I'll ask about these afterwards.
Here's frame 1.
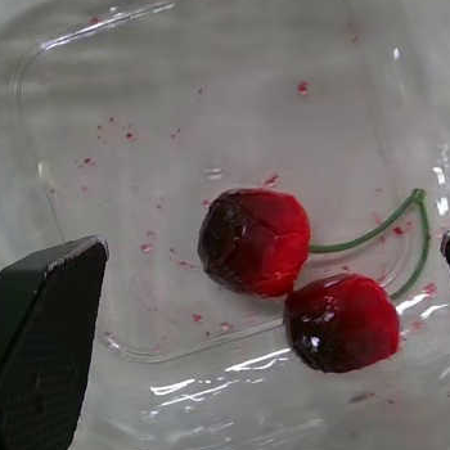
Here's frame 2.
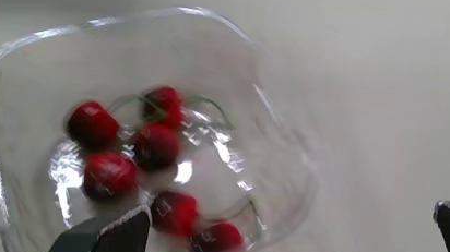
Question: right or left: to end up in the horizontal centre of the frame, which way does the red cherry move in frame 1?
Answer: left

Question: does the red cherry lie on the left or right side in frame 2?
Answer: left

